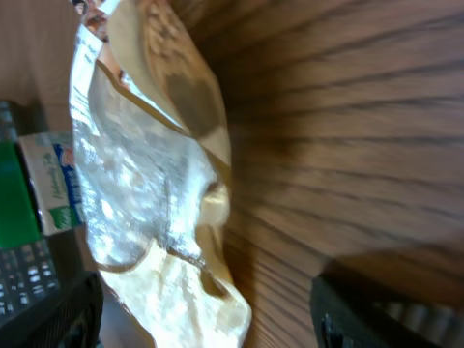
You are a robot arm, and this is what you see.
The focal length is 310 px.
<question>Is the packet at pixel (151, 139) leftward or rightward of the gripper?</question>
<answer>Left.</answer>
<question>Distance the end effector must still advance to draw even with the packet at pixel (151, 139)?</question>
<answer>3.5 cm.</answer>
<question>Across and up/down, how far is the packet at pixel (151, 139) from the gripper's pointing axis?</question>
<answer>Left 2.1 cm, up 3.5 cm.</answer>
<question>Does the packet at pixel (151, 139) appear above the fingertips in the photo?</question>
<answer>Yes.</answer>
